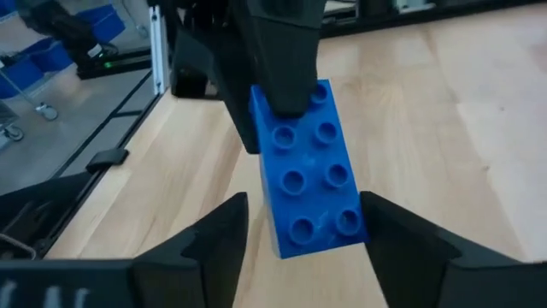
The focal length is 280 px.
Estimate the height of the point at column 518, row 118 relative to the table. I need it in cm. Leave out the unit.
0.0

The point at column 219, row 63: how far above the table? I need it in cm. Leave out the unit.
15.2

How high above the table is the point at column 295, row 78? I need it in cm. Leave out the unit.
15.5

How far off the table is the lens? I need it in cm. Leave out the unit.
20.8

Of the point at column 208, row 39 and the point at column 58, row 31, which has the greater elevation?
point at column 208, row 39

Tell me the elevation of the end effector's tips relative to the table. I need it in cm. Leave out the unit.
11.7

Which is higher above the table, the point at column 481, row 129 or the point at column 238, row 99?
point at column 238, row 99

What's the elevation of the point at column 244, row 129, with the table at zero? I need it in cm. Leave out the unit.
13.5

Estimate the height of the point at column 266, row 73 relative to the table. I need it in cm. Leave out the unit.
16.0

